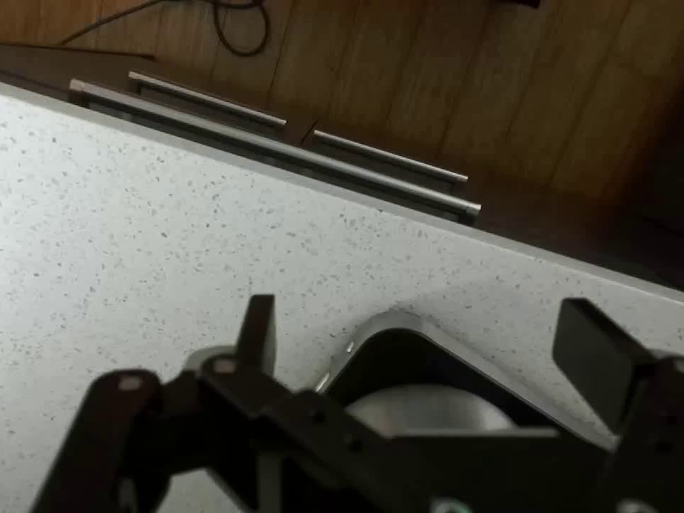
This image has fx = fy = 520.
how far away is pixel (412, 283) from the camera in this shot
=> 36.1 cm
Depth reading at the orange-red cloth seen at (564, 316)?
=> No orange-red cloth visible
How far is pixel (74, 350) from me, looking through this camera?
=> 38.2 cm
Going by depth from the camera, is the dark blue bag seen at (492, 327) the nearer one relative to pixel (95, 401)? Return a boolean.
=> Dark blue bag not visible
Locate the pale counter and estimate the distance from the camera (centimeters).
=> (106, 235), 35.2 cm
